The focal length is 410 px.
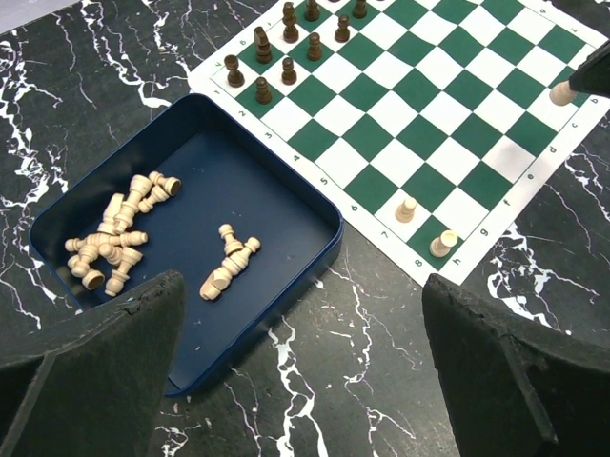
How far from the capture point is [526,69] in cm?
41.2

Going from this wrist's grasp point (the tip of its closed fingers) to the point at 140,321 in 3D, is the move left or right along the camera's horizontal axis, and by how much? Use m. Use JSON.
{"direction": "left", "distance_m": 0.043}

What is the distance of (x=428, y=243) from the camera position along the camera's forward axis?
358 millimetres

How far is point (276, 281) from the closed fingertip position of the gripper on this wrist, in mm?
203

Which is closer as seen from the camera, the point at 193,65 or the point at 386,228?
the point at 386,228

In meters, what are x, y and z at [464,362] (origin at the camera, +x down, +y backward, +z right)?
(0.036, -0.108, 0.042)

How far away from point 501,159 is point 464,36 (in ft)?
0.476

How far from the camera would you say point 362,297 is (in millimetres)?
345

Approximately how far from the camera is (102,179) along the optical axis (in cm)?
34.4

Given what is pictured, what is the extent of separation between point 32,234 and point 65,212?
0.103ft

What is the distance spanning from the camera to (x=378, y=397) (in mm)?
319

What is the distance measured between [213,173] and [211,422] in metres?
0.213

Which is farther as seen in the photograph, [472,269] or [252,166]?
[252,166]

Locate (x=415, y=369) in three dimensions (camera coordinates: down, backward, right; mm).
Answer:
(112, -325, 88)

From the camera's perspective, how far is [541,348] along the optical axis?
79 millimetres

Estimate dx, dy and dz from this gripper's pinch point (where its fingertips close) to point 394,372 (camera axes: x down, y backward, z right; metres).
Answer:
(0.095, -0.176, 0.072)

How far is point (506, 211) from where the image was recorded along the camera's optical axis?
0.364 metres

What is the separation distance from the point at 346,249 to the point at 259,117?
0.158m

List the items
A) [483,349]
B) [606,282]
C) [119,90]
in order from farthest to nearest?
[119,90] → [606,282] → [483,349]

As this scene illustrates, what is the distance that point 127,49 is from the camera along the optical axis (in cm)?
44.3

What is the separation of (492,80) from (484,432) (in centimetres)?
39.8

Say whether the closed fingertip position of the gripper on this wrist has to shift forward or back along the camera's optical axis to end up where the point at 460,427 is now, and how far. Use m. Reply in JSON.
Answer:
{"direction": "back", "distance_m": 0.037}

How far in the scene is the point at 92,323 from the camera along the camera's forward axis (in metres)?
0.094

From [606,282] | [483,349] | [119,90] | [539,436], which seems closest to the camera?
[539,436]

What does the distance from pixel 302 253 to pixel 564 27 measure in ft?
1.209

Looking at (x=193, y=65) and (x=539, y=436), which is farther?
(x=193, y=65)

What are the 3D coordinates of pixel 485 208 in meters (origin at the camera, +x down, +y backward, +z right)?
(-0.017, -0.365, 0.161)
